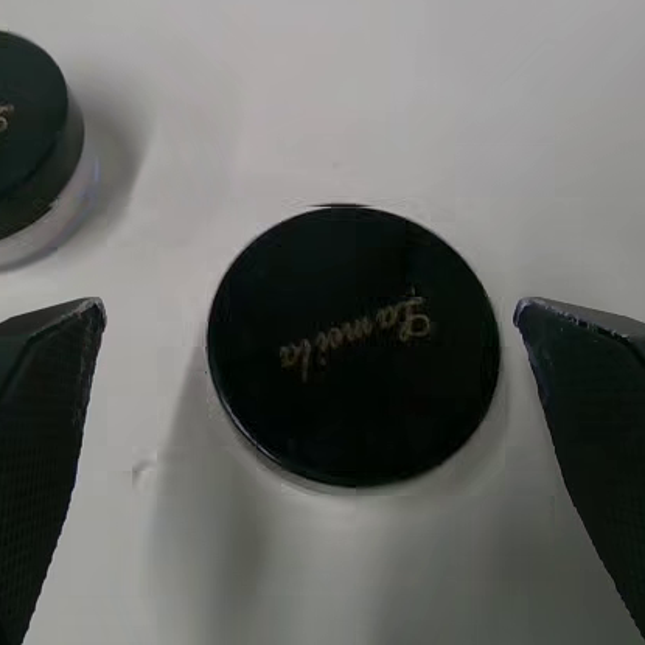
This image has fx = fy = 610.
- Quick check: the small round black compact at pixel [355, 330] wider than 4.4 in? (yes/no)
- no
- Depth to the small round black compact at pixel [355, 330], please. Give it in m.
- 0.105 m
